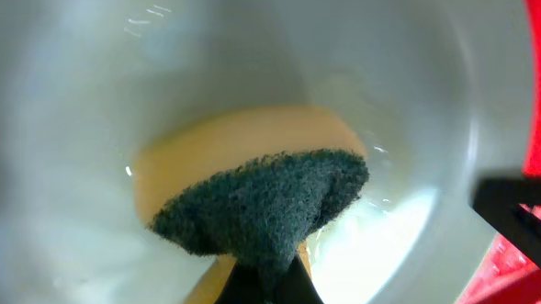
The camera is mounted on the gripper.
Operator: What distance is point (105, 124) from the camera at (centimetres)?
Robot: Roughly 7.5 cm.
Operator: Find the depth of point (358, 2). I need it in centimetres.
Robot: Close to 9.2 cm.
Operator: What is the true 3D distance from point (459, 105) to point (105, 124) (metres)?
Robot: Roughly 0.130 m.
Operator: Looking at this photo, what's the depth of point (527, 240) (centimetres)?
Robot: Close to 11.4 cm.
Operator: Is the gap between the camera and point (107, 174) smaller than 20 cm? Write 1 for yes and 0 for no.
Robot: 1
